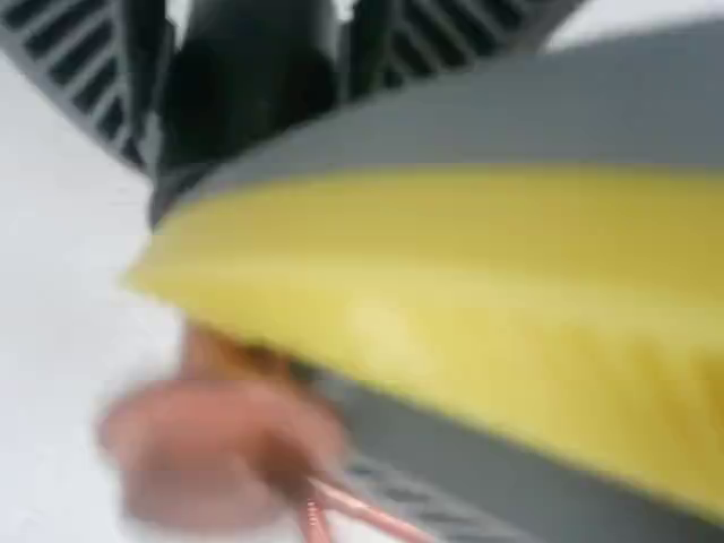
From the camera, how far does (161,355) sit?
9.47 inches

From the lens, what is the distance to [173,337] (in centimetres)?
24.7

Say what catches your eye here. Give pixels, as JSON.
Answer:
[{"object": "dark sleeve", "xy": [243, 113]}]
